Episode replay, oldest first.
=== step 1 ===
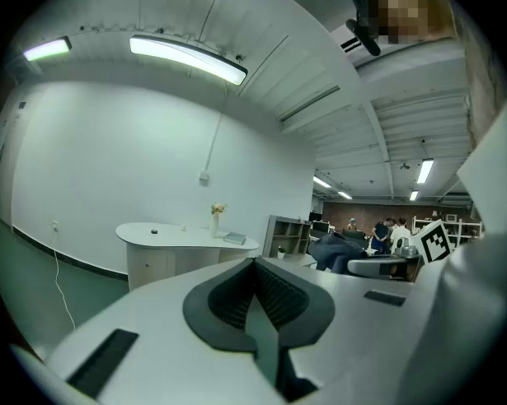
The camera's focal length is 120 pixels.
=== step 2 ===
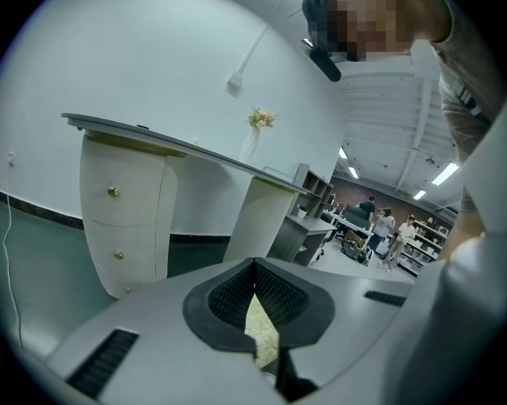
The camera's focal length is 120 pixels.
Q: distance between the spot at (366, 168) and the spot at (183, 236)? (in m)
The direct distance between the spot at (366, 168) and the spot at (183, 236) works out to 6.15 meters.
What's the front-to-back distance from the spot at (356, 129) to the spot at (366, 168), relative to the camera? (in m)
The depth of the spot at (366, 168) exceeds that of the spot at (356, 129) by 1.67 meters.
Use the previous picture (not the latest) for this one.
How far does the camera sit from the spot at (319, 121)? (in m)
The estimated depth of the spot at (319, 121) from the camera is 1.72 meters.
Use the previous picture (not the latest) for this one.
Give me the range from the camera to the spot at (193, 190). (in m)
The spot at (193, 190) lies at roughly 1.26 meters from the camera.
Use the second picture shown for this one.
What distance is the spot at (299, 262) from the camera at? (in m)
Along the camera's viewing axis, the spot at (299, 262) is 1.78 meters out.
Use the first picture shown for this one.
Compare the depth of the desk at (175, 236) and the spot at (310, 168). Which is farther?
Out of the desk at (175, 236) and the spot at (310, 168), the one further from the camera is the spot at (310, 168).
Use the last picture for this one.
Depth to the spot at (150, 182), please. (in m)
Seen from the camera, the spot at (150, 182) lies at a depth of 0.30 meters.
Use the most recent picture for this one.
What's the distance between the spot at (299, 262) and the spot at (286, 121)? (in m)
The real-world distance between the spot at (299, 262) and the spot at (286, 121) is approximately 1.91 meters.
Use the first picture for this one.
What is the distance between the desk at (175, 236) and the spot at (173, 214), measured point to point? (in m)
A string stretched from the desk at (175, 236) to the spot at (173, 214) would measure 0.40 meters.
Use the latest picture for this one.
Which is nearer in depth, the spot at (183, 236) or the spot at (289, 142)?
In the comparison between the spot at (183, 236) and the spot at (289, 142), the closer to the camera is the spot at (183, 236).
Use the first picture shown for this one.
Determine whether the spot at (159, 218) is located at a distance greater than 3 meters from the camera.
no
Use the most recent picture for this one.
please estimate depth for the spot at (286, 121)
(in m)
From the lens, the spot at (286, 121) is about 1.05 meters away.
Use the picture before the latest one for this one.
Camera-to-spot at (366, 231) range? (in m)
The camera is separated from the spot at (366, 231) by 4.50 meters.
